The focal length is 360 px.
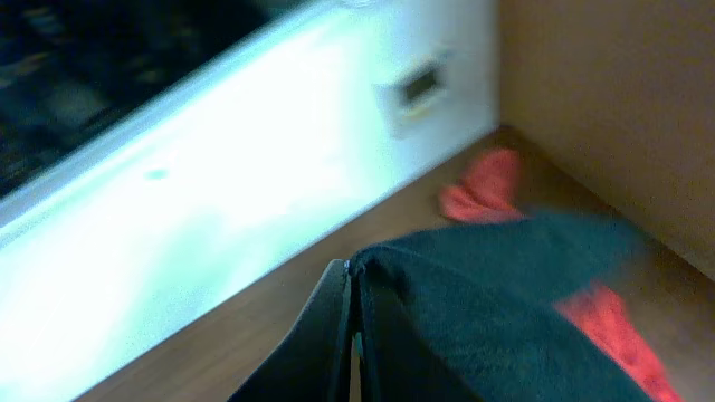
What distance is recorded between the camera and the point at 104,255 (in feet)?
1.774

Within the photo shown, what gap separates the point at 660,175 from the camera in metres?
0.494

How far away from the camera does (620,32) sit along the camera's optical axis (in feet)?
1.438

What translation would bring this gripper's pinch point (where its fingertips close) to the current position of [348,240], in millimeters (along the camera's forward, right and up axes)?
(649, -12, -49)

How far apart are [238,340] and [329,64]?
0.535 m

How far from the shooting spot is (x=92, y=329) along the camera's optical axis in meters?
0.628

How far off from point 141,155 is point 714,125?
0.679 m

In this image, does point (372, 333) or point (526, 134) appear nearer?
point (372, 333)

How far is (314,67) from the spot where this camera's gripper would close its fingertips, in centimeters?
46.7

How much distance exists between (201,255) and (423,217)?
419 mm

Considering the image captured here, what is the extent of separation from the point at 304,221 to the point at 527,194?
1.391ft

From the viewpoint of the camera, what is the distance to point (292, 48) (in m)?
0.476

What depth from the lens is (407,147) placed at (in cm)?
70.1

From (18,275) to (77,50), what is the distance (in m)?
1.505

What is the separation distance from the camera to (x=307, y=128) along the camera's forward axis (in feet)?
1.853

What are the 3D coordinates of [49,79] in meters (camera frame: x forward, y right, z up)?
(1.579, -1.339, 0.527)

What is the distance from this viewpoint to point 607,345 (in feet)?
1.604

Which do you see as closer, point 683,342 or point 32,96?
point 683,342

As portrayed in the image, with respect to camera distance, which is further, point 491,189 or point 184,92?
point 491,189

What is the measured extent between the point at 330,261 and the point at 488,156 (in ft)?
1.266

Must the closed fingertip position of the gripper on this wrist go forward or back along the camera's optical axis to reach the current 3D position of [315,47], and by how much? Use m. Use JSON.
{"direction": "forward", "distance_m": 0.392}

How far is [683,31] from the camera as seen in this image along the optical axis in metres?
0.379

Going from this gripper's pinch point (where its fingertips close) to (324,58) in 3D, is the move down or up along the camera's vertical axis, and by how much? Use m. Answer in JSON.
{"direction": "up", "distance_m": 0.230}

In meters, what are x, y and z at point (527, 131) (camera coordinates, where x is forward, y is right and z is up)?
(0.711, 0.342, 0.135)

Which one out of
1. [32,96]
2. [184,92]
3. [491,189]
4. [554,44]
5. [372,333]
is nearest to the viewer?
[372,333]

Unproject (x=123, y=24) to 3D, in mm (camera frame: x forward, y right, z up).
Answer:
(1549, -996, 758)

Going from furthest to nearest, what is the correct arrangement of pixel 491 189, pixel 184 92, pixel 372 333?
pixel 491 189
pixel 184 92
pixel 372 333
